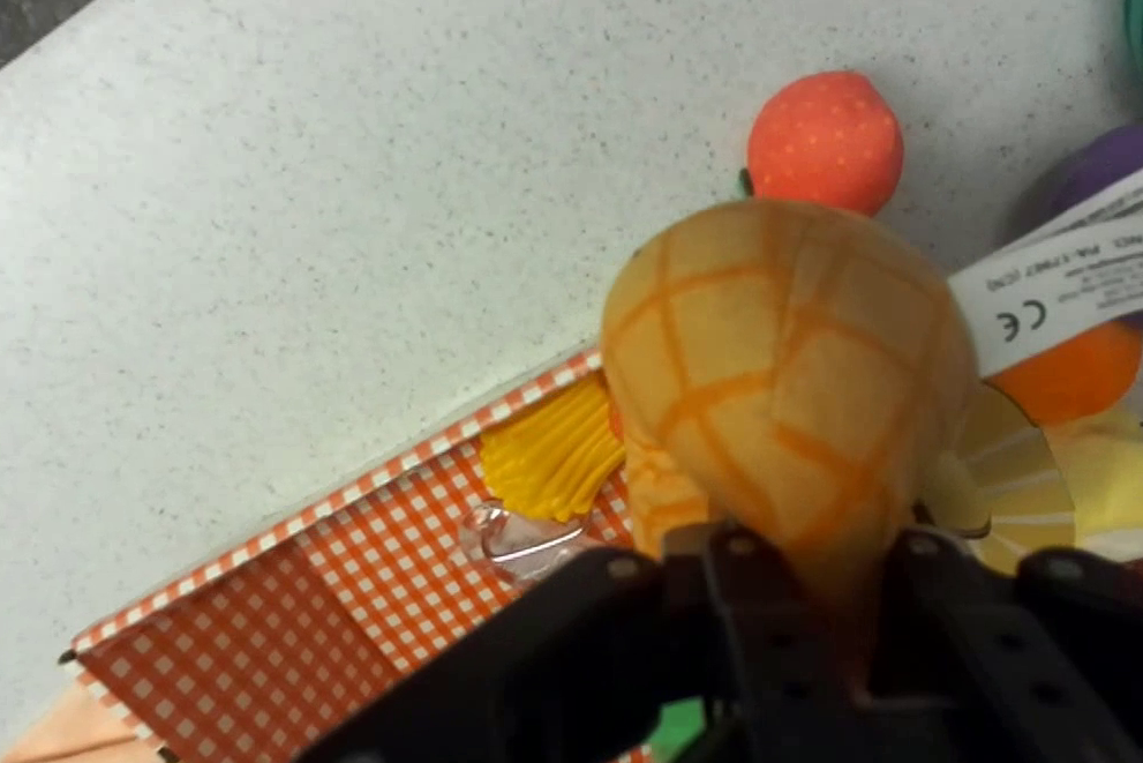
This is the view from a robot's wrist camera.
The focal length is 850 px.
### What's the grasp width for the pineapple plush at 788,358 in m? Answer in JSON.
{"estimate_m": 0.066}

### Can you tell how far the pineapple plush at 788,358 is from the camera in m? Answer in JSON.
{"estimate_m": 0.135}

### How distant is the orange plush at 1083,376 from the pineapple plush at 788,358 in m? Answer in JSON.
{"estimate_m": 0.221}

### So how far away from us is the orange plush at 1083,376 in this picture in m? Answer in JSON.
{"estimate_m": 0.306}

